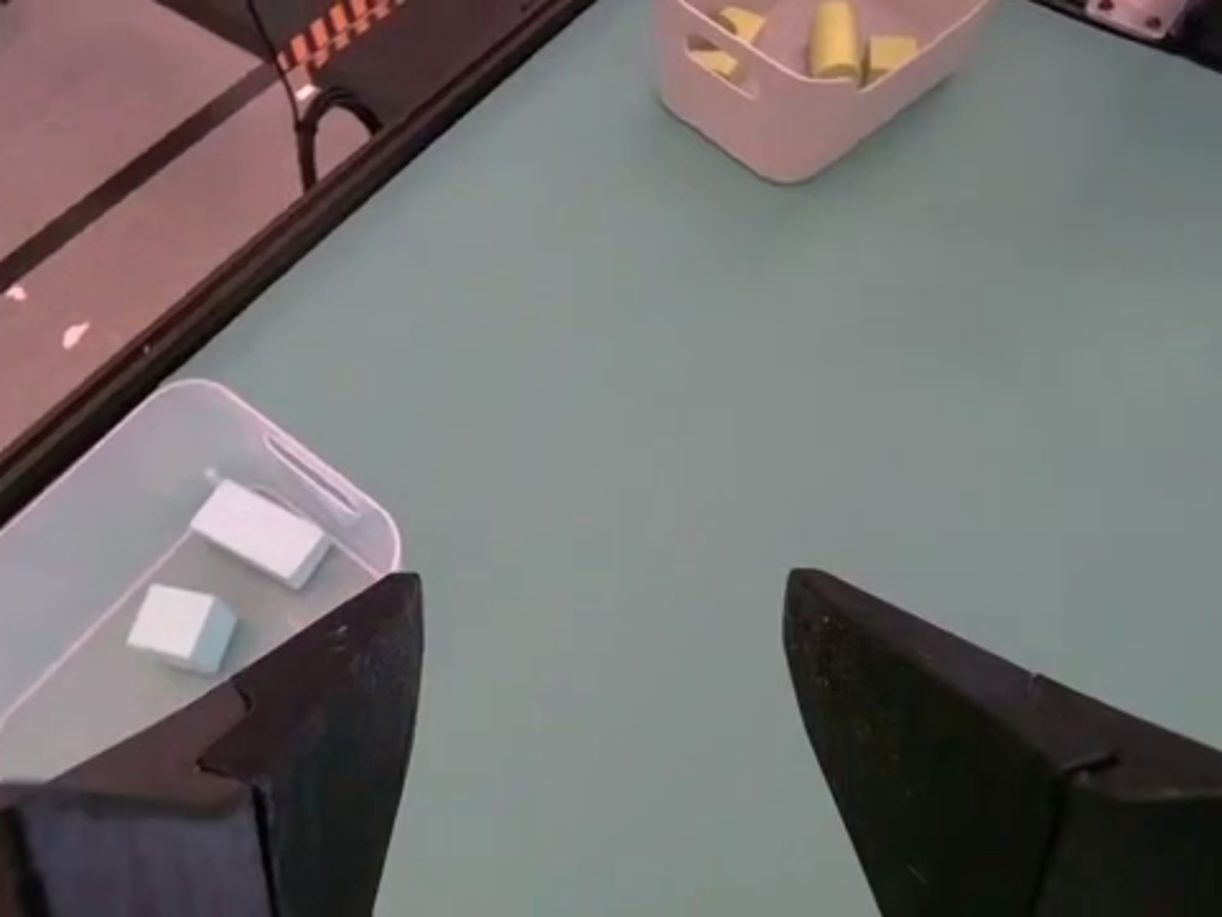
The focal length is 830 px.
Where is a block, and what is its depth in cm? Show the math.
Position in the image: (184, 625)
Endpoints: (138, 609), (228, 645)
Size in pixels = sqrt((228 - 138)^2 + (645 - 609)^2) = 97 px
Actual size ≈ 4.1 cm
Distance = focal length * actual size / size in pixels = 830 * 4.1 / 97 = 35.1 cm
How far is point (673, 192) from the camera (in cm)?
50.0
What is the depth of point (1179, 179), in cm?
48.9
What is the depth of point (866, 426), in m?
0.42
